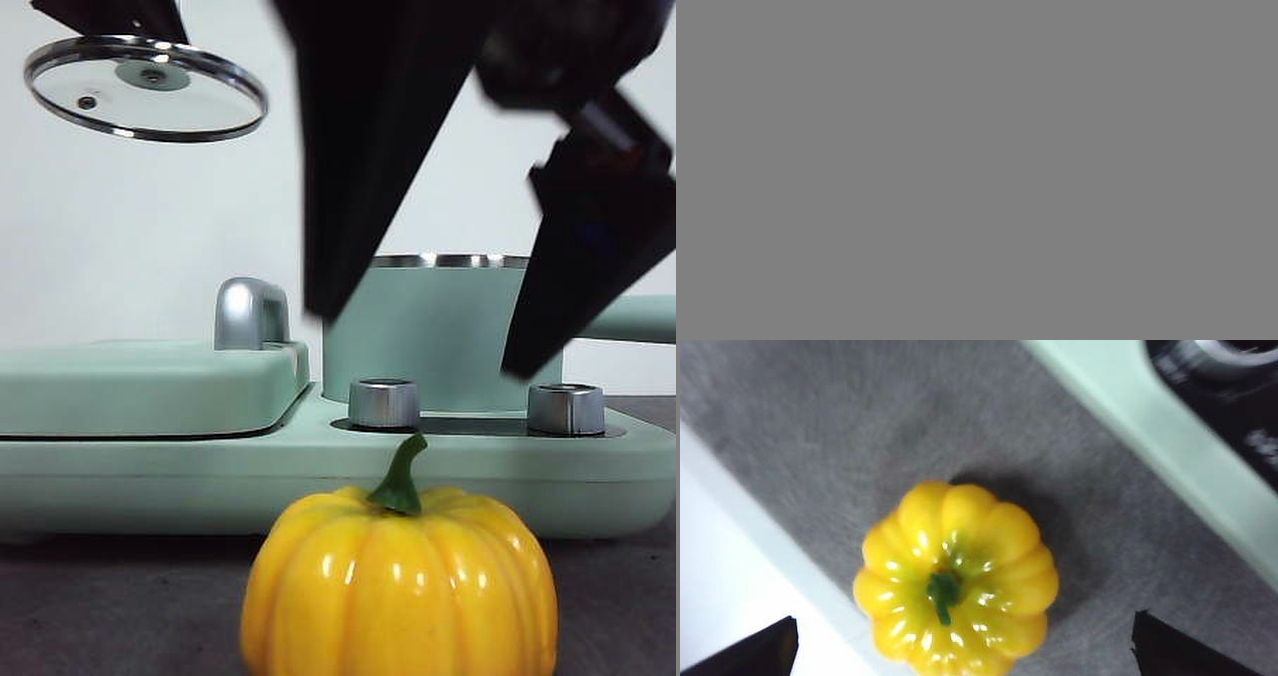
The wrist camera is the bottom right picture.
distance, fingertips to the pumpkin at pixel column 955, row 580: 46 millimeters.
